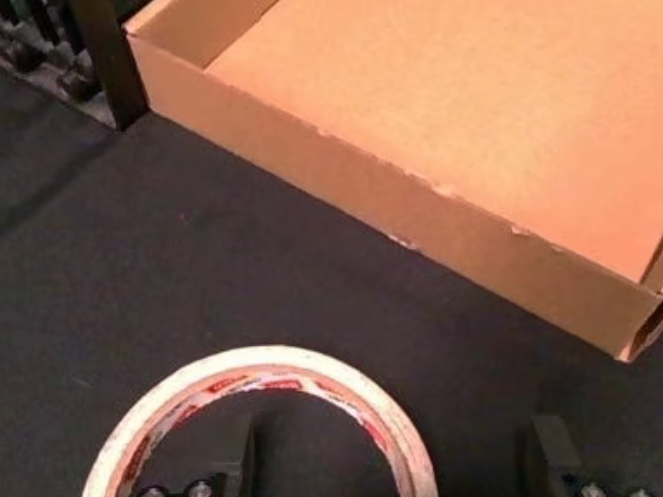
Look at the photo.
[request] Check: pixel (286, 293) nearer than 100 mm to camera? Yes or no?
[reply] no
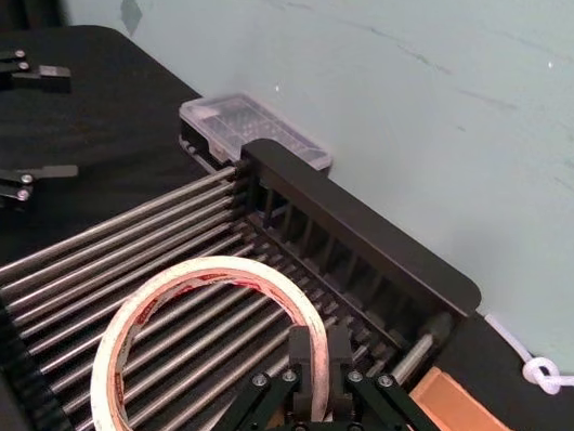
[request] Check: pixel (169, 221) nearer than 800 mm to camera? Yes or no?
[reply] yes
